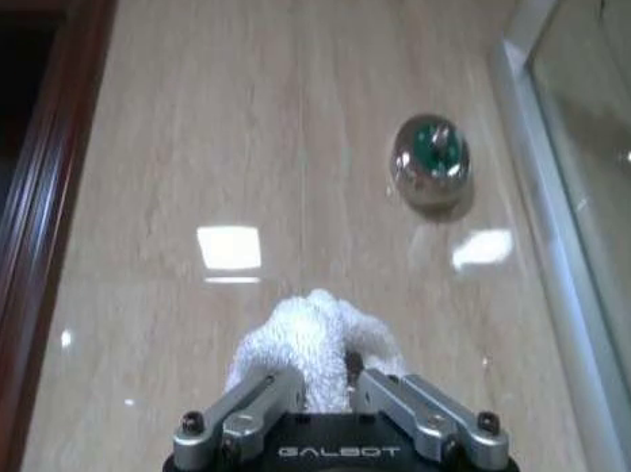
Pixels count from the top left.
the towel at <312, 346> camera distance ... 176 mm.
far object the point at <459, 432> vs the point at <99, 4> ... The point at <99, 4>.
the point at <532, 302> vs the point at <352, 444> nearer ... The point at <352, 444>.
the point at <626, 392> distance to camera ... 400 mm.
